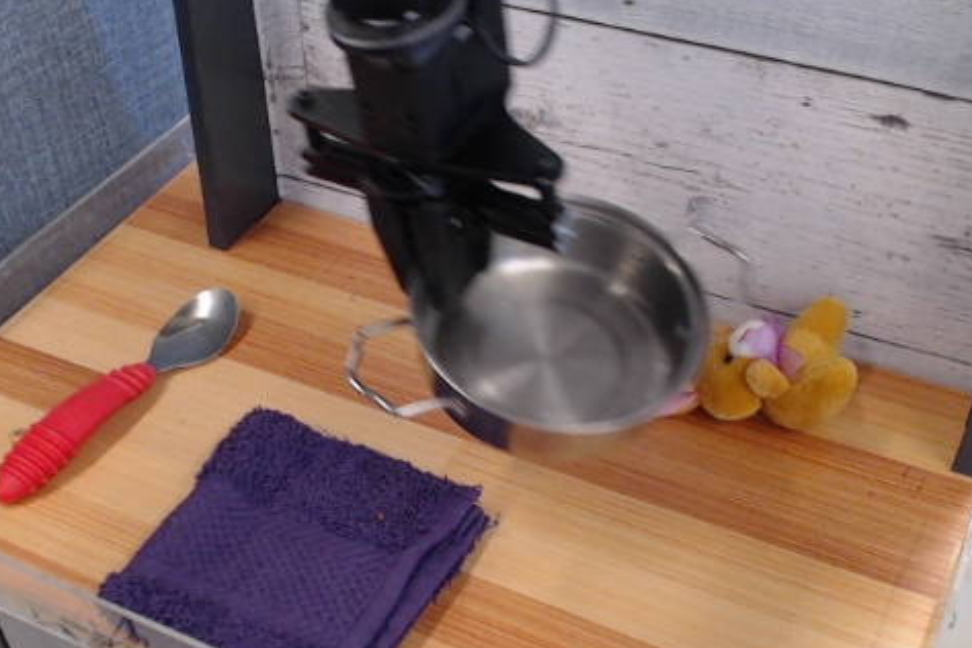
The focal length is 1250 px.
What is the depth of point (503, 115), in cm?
39.1
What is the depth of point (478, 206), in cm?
39.5
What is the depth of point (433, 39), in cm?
34.9
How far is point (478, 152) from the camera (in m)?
0.381
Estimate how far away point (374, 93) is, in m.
0.373
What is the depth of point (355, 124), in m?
0.400
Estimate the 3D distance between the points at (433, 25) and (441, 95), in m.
0.026
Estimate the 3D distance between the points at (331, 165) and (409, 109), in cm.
6.0
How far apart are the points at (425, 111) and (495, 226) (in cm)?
4.6
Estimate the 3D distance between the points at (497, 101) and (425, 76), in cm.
4.3
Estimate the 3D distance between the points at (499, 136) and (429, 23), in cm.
4.8
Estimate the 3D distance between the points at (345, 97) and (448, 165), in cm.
5.4
